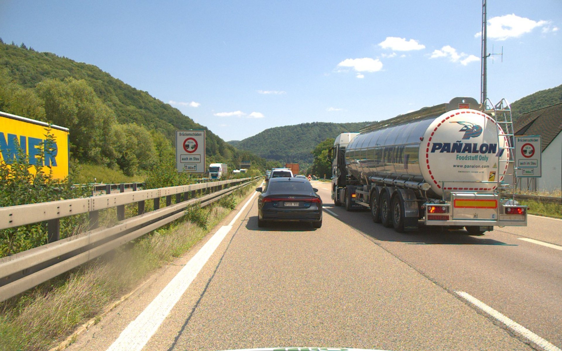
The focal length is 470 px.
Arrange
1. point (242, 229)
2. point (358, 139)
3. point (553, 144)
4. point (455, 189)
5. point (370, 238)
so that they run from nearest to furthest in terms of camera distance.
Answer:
point (455, 189)
point (370, 238)
point (242, 229)
point (358, 139)
point (553, 144)

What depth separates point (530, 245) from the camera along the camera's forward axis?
10820 mm

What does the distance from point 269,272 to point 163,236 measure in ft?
8.18

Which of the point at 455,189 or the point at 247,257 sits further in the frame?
the point at 455,189

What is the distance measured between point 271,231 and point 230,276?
5838 mm

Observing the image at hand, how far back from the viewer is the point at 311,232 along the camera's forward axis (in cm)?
1271

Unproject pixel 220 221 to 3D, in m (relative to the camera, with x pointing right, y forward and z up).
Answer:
(-2.08, 15.07, -1.49)

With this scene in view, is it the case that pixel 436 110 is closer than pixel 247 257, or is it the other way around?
pixel 247 257

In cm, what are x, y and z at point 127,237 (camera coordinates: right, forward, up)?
(-244, 728, -95)

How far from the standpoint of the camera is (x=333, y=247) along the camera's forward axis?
1004 cm

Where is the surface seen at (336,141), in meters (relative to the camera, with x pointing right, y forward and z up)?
(2.66, 24.48, 1.52)

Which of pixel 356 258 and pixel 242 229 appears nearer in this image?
pixel 356 258

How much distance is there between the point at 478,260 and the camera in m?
8.78

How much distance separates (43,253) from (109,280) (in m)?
0.89

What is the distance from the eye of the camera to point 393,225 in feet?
45.3

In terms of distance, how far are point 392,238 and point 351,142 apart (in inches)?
413

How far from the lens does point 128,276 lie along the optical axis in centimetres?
616

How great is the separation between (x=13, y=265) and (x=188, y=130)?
757 inches

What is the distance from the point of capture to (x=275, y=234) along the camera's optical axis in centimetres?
1221

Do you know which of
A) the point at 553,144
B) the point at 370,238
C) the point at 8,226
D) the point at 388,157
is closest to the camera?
the point at 8,226

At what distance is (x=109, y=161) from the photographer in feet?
237

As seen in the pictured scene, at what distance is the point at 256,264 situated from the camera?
319 inches

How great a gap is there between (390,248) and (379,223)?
17.0ft
